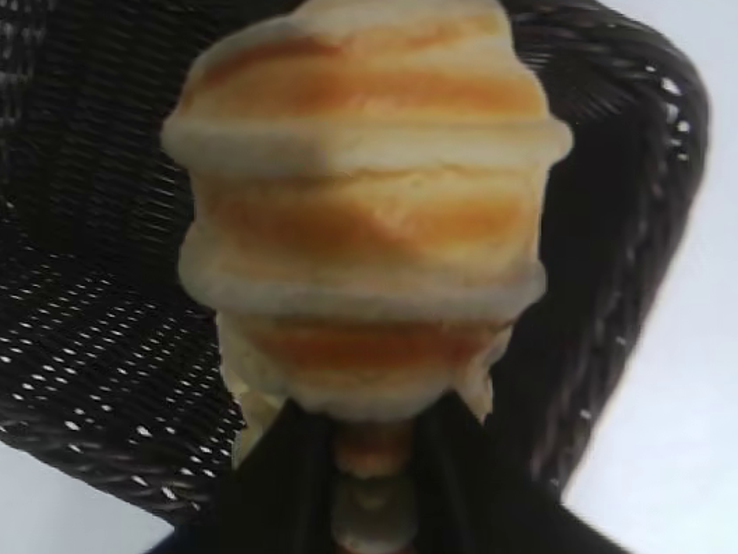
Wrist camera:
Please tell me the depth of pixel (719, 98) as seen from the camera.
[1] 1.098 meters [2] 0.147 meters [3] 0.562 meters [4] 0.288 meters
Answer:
[4]
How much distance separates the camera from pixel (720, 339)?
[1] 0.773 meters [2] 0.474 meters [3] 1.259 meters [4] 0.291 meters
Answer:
[4]
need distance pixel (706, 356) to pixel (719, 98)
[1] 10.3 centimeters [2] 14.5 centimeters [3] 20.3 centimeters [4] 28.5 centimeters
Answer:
[1]
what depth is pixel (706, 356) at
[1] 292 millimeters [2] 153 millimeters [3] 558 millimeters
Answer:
[1]
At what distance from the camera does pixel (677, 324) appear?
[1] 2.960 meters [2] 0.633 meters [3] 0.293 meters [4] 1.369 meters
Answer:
[3]
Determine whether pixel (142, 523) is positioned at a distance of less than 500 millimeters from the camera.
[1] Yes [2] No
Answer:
[1]
